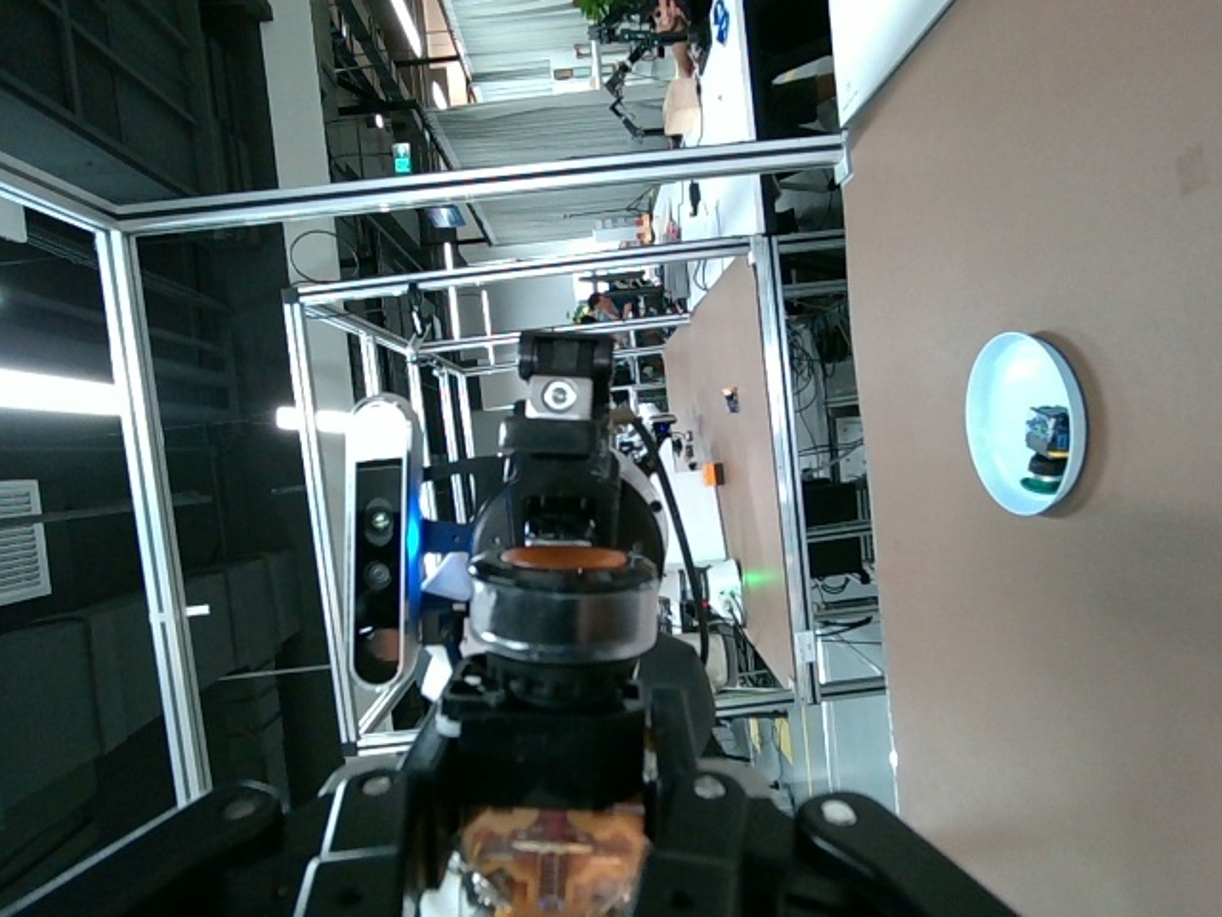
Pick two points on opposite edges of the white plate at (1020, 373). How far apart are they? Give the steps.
Physical span ≈ 17.8 cm
Edge pixels: (1013, 334), (1039, 513)
Span in the image = sqrt((1039 - 1013)^2 + (513 - 334)^2) = 181 px
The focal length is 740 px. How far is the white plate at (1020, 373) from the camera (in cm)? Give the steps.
Distance = focal length * physical span / span in the image = 740 * 17.8 / 181 = 72.8 cm
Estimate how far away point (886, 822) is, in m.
0.107
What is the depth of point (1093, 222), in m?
0.616
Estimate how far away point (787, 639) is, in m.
1.887
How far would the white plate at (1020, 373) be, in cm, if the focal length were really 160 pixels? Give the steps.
Distance = focal length * physical span / span in the image = 160 * 17.8 / 181 = 15.7 cm
